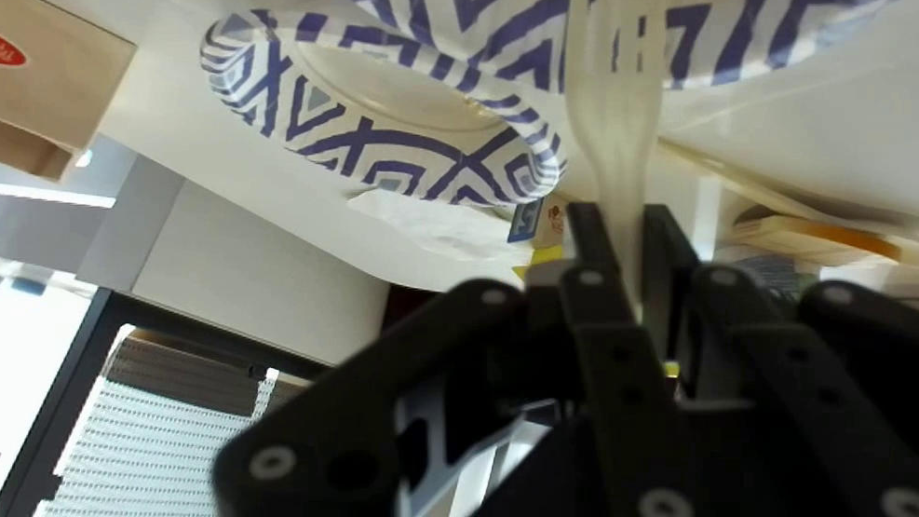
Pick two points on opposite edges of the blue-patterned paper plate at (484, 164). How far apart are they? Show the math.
Actual size ≈ 14.3 cm
Edges: (215, 24), (549, 192)
Apparent size = √((549 − 215)² + (192 − 24)²) = 374 px
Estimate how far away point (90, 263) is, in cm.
101.3
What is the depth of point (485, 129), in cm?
31.9
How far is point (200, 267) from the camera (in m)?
1.063
